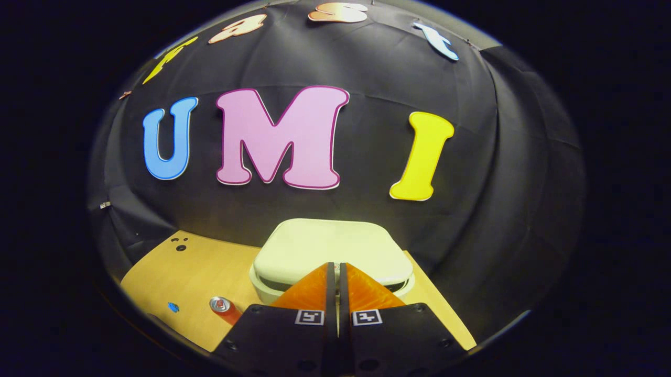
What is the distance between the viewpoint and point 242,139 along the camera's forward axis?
35.3 centimetres

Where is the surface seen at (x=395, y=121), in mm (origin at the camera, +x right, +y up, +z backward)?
(149, 206, -369)

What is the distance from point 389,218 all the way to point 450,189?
24.0cm

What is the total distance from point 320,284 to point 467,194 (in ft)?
2.065

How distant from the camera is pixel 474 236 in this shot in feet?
1.607

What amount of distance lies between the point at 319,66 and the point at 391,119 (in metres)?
0.239

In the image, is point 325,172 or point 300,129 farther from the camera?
point 325,172

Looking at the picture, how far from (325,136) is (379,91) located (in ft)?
0.633

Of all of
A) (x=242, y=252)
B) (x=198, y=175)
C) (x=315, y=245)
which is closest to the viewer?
(x=315, y=245)

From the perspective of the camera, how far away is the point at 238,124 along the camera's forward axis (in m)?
0.333

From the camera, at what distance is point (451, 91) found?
326mm

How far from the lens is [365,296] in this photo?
0.090 metres

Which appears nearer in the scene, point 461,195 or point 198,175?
point 198,175

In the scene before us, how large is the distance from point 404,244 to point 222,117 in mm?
751

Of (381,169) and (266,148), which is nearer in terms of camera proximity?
(266,148)

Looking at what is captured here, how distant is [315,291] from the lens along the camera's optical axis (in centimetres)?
9.6

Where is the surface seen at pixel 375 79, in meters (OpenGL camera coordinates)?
(0.097, 0.323, -0.319)

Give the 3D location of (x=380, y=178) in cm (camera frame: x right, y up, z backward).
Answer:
(12.0, 4.5, -43.9)

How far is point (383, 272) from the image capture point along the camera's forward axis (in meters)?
0.159

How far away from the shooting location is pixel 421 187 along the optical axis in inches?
18.01

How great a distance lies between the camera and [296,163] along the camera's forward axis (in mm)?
397

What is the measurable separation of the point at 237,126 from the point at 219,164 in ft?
0.432

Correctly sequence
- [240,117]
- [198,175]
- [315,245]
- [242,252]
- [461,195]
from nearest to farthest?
1. [315,245]
2. [240,117]
3. [198,175]
4. [461,195]
5. [242,252]
